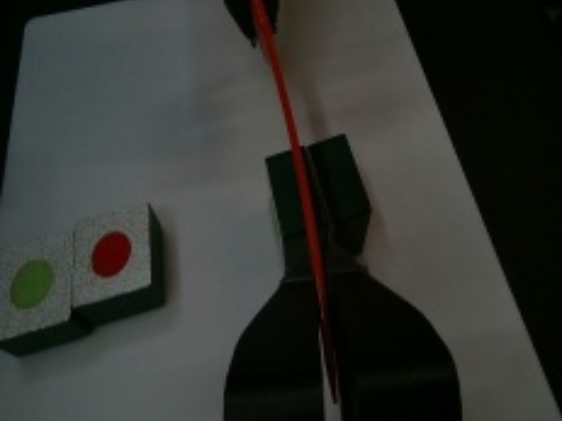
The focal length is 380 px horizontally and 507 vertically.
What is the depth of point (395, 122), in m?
0.209
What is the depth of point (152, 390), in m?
0.163
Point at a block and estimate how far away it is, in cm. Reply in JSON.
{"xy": [117, 256], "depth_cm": 17.1}
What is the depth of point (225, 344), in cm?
17.1
